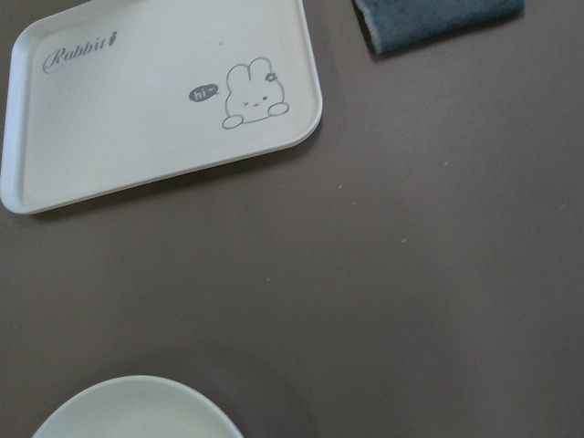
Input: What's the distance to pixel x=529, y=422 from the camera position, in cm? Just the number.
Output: 26.4
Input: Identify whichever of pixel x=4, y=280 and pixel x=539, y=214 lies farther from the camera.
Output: pixel x=4, y=280
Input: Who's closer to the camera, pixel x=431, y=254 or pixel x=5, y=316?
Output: pixel x=431, y=254
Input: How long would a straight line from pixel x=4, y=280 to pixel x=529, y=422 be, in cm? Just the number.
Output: 43.0
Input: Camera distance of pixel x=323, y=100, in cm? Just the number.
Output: 36.5
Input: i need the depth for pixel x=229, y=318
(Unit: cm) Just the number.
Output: 32.5
